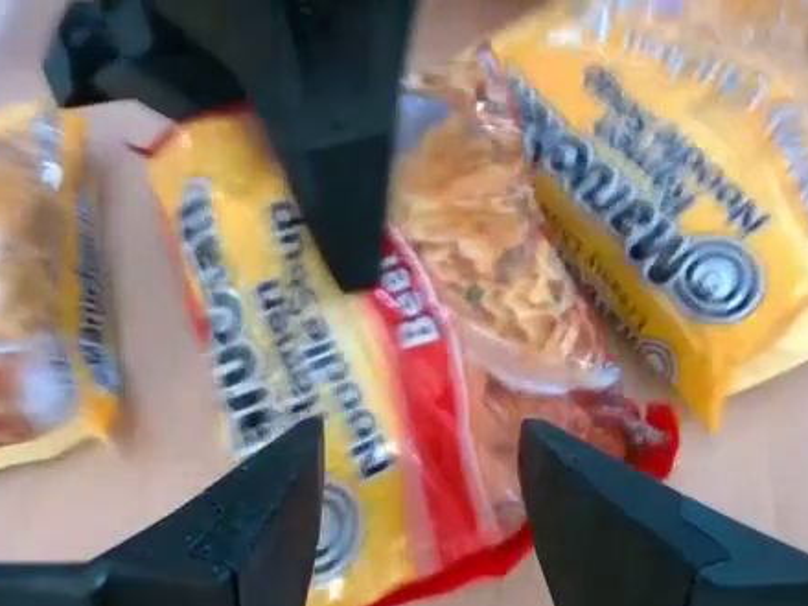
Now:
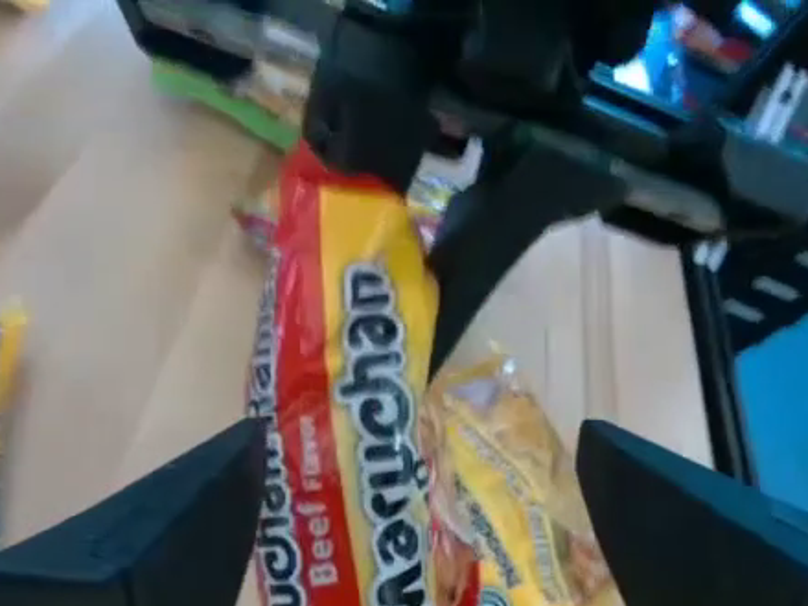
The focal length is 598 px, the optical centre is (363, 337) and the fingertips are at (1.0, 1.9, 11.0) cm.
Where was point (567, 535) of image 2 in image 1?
out of view
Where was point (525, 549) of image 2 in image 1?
[772, 174]
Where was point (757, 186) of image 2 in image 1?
out of view
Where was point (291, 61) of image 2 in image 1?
out of view
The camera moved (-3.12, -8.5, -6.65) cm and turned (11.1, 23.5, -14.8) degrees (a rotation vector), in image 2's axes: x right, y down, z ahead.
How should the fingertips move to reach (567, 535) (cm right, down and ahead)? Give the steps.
In image 1: out of view, so can't triangulate
Depth: about 28.6 cm
Right of the camera = (x - centre x) * depth / focal length = (567 - 363) * 28.6 / 598 = 9.8 cm
Down from the camera = (y - centre y) * depth / focal length = (535 - 337) * 28.6 / 598 = 9.5 cm
Offset = (right, down, depth) - fingertips = (9.8, 9.5, 28.6) - (1.0, 1.9, 11.0) = (8.8, 7.6, 17.6) cm
If I closed now, would that point be between the fingertips? no
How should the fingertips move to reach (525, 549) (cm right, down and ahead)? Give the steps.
In image 1: (772, 174)
Lens distortion: small
With the camera's turn undone = (772, 174) rotated by (-11.1, -23.5, 14.8) degrees = (484, 371)
Shift in y = 371 - 549 = -178 px
Pixels from centre = 371 - 337 = 34 px
Depth = (focal length * move down - pixels from centre * move ahead) / shift = (598 * (-8.5) - 34 * (-6.65)) / (-178) = (-5083 - (-226.1)) / (-178) = -4856.9 / (-178) = 27.3 cm
Right of the camera = (x - centre x) * depth / focal length = (525 - 363) * 27.3 / 598 = 7.4 cm
Down from the camera = (y - centre y) * depth / focal length = (549 - 337) * 27.3 / 598 = 9.7 cm
Offset = (right, down, depth) - fingertips = (7.4, 9.7, 27.3) - (1.0, 1.9, 11.0) = (6.4, 7.8, 16.3) cm
If I closed now, would that point be between the fingertips? no
